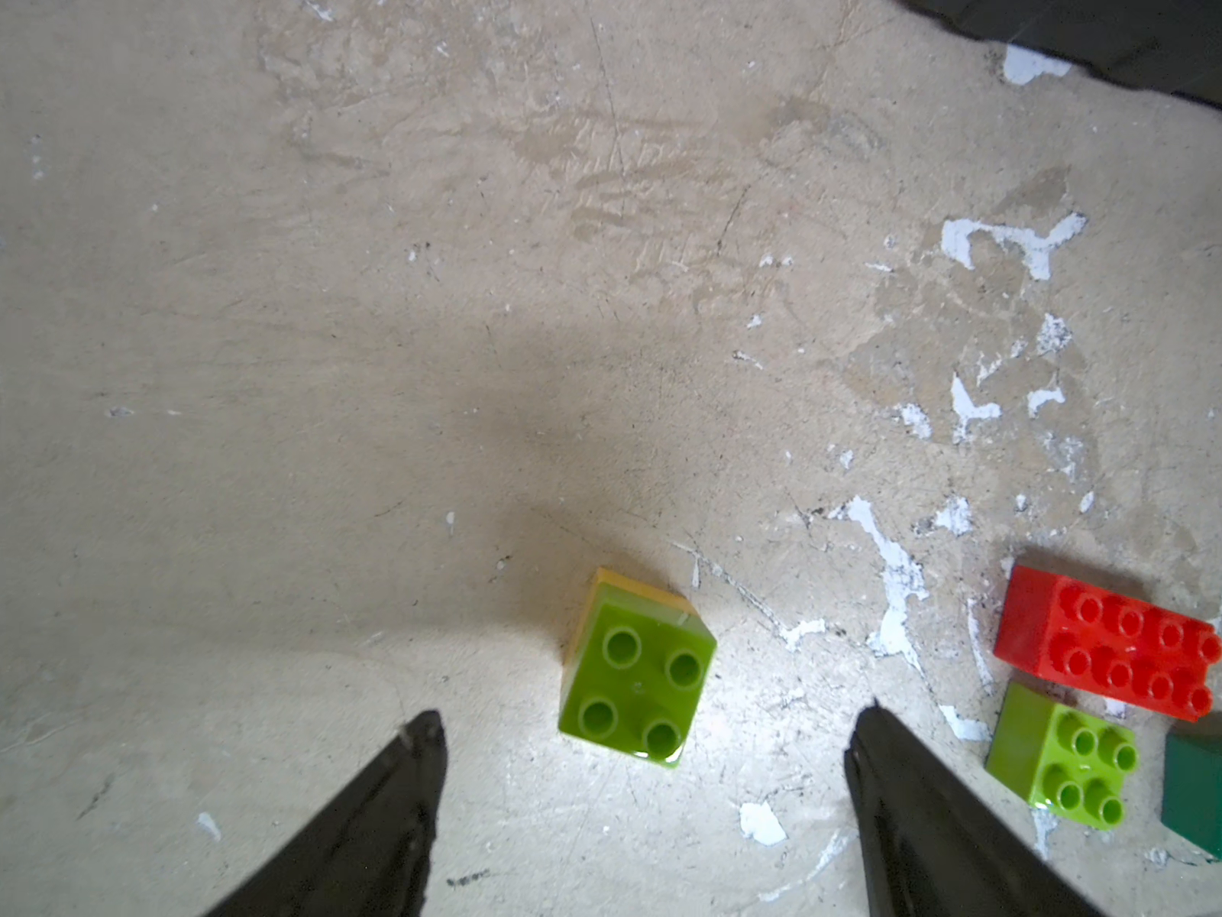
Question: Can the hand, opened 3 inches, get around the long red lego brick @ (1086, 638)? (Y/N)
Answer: Y

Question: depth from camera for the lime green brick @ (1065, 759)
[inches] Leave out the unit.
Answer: 6.4

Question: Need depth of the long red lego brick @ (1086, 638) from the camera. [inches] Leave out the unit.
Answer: 6.5

